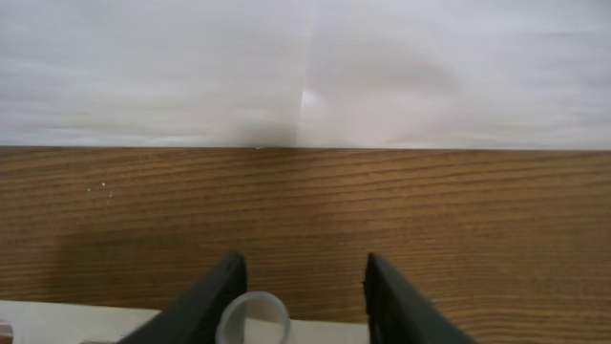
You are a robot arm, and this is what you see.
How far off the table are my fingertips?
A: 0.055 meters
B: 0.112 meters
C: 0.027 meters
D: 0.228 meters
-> B: 0.112 meters
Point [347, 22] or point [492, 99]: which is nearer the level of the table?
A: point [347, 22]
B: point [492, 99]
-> B: point [492, 99]
